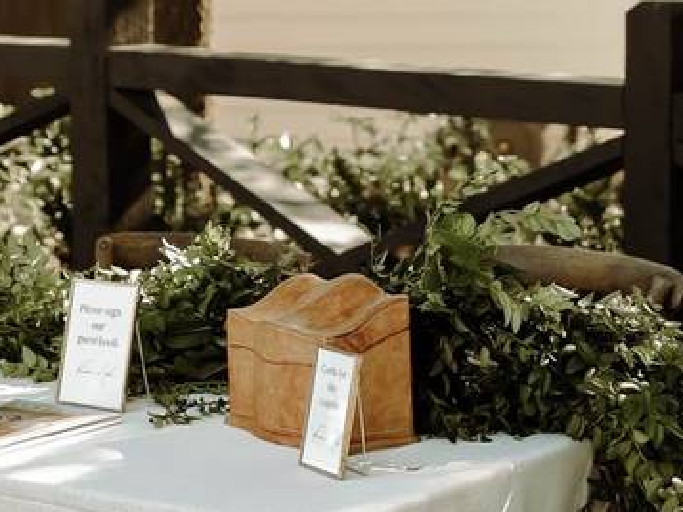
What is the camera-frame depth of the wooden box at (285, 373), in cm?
291.0
